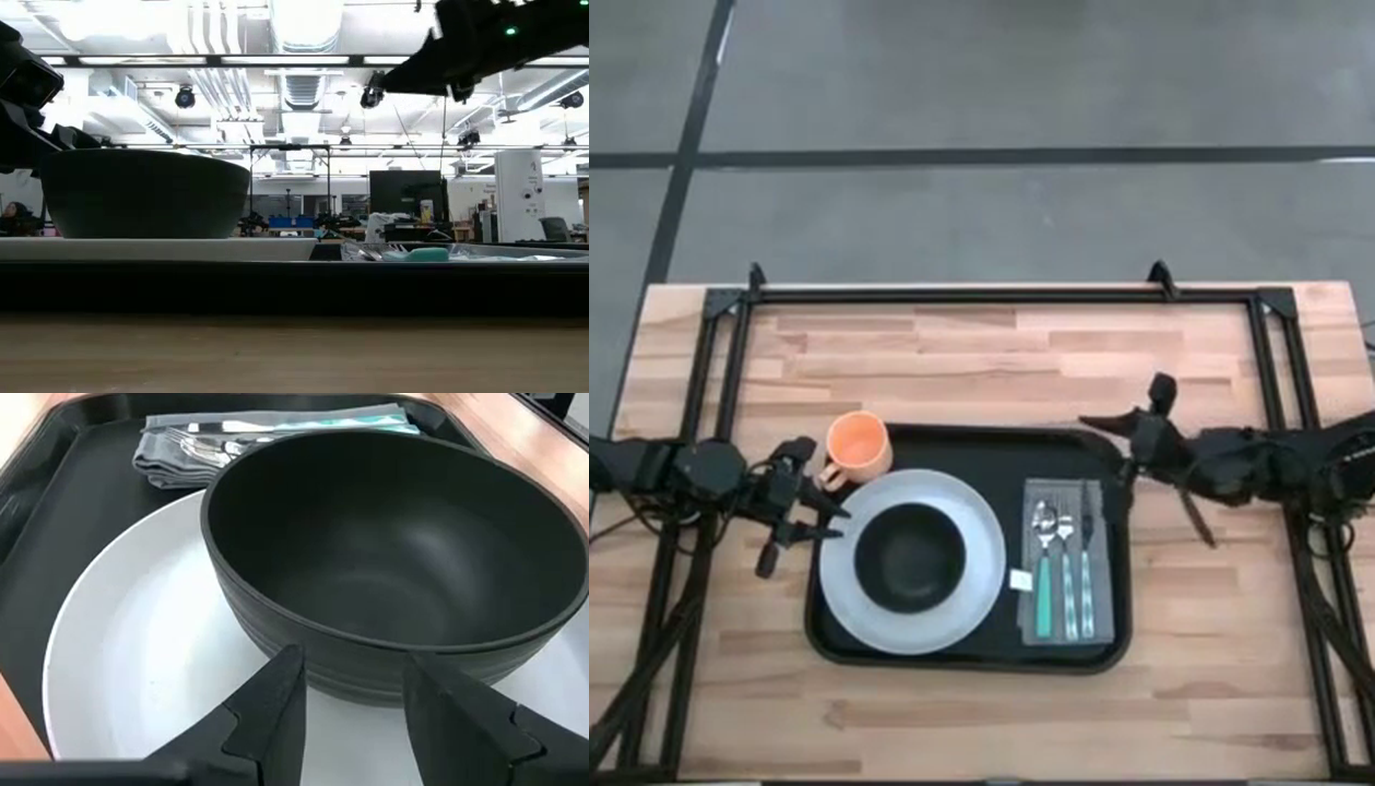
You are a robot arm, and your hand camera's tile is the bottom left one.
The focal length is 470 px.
I want to know how far the bowl at pixel [395, 549] is from the camera.
Roughly 24.2 centimeters.

Left/right offset of the bowl at pixel [395, 549] with respect to the end effector?
3.2 centimeters right to line up with the bowl at pixel [395, 549].

